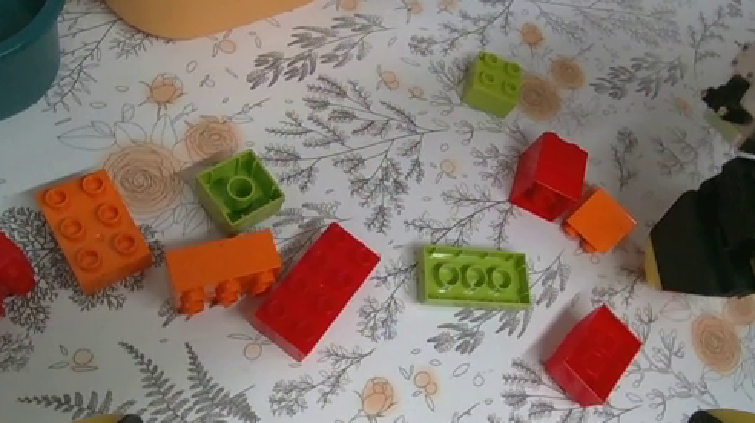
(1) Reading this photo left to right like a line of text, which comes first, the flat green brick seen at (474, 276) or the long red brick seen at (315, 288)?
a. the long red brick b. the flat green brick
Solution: a
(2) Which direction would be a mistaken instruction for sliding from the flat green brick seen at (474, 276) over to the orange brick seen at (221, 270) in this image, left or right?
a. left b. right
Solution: b
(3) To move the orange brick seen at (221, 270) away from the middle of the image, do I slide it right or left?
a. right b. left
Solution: b
